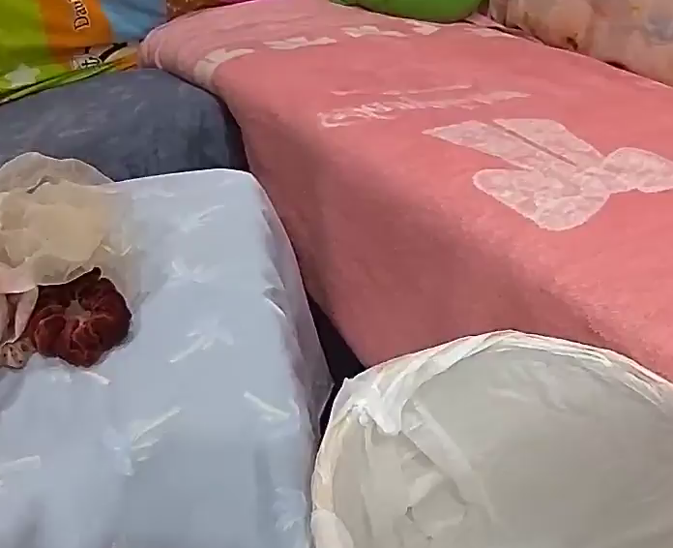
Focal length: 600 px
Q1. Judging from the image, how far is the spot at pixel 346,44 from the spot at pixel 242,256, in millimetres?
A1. 592 millimetres

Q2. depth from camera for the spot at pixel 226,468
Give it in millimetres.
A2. 309 millimetres

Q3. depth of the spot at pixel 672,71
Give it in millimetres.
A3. 915 millimetres

